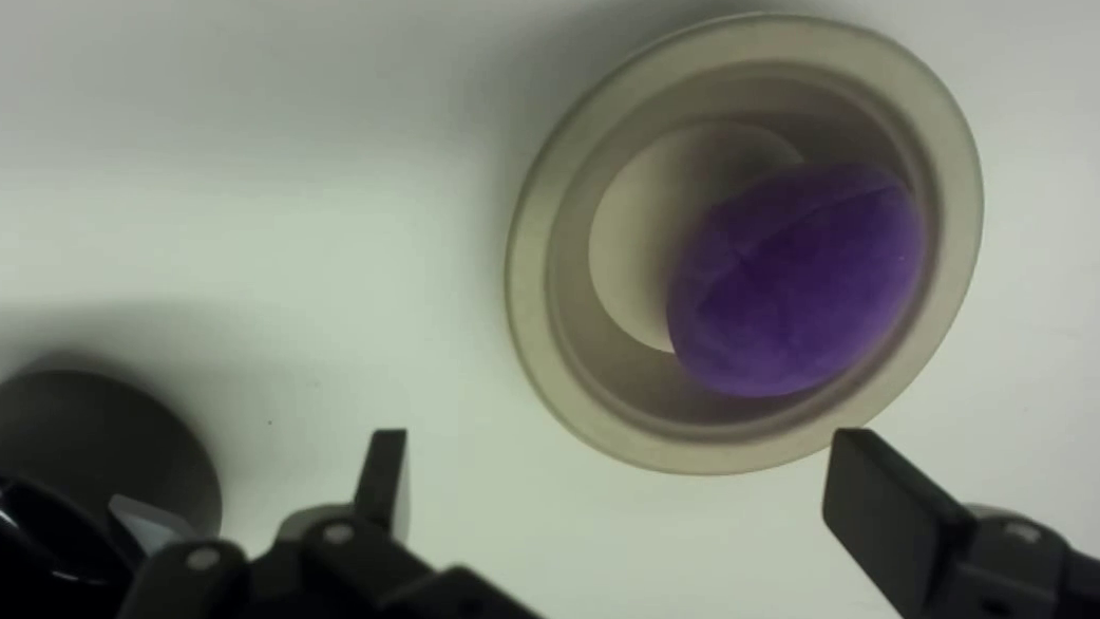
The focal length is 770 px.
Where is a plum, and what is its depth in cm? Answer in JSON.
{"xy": [797, 283], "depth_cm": 21.6}
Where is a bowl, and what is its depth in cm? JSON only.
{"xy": [527, 283], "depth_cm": 25.4}
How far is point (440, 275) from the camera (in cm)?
29.4
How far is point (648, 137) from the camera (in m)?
0.268
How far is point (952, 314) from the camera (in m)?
0.264
